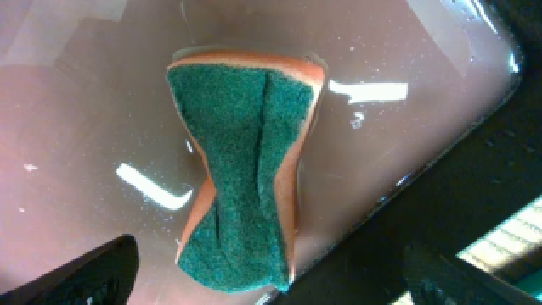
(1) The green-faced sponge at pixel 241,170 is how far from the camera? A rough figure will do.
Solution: Somewhere near 97 mm.
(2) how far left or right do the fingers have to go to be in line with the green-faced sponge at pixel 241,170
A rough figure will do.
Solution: Close to 10 mm to the left.
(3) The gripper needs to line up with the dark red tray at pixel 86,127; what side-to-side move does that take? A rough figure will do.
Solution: Close to 77 mm to the left.
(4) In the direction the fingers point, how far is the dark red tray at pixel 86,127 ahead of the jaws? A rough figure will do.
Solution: Something like 36 mm.
